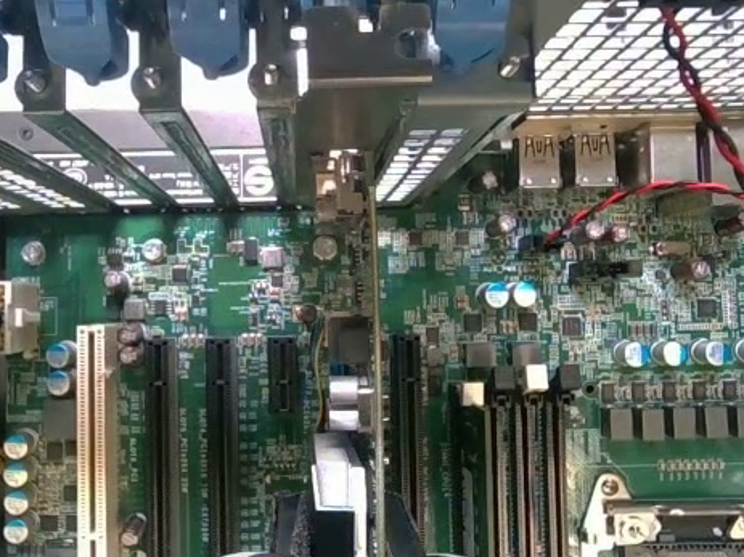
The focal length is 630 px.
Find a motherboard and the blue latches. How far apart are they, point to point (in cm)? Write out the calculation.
Motherboard: pixel (548, 350), depth ≈ 21.4 cm
Blue latches: pixel (204, 5), depth ≈ 9.4 cm
Offset across the image ≈ 12.0 cm
Depth offset = 21.4 - 9.4 = 12.0 cm
Total distance = sqrt(offset across the image^2 + depth offset^2) = sqrt(12.0^2 + 12.0^2) = 17.0 cm
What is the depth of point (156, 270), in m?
0.22
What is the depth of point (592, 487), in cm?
21.1
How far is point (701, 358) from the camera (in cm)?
20.8
